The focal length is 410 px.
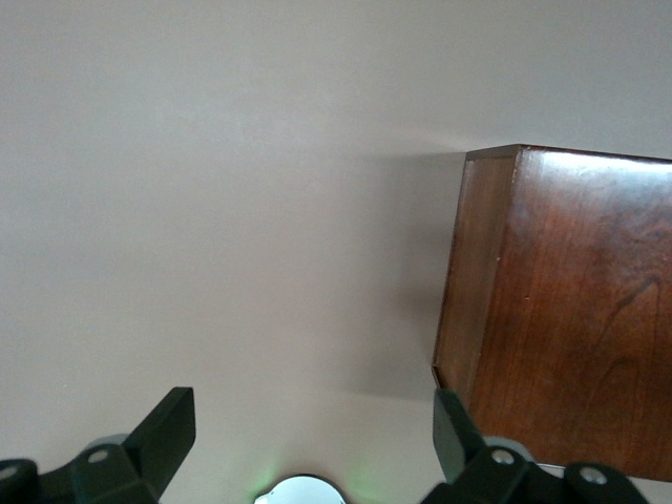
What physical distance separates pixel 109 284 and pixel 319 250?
357mm

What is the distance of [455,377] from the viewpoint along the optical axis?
1.706 ft

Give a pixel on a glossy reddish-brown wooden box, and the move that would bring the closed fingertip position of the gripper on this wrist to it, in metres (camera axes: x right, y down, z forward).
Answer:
(572,303), offset (0.250, -0.013, 0.251)

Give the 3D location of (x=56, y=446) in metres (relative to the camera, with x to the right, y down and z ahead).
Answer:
(-0.523, 0.352, 0.745)

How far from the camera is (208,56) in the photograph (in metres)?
0.588

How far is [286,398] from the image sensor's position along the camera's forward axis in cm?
69.5

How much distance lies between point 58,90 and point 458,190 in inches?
24.51

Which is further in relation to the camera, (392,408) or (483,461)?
(392,408)

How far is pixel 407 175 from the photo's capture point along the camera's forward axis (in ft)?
1.984

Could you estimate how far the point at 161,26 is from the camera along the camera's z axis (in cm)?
58.4

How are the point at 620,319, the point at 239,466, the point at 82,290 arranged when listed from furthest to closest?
the point at 239,466
the point at 82,290
the point at 620,319

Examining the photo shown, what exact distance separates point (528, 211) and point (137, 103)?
566 millimetres

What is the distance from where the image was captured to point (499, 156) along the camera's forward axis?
0.444m

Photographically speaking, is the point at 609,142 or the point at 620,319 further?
the point at 609,142

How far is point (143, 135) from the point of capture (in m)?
0.618

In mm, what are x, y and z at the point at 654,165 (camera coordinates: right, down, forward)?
(300, -87, 383)

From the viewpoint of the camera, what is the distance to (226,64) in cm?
58.9

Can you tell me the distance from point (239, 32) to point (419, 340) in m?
0.538
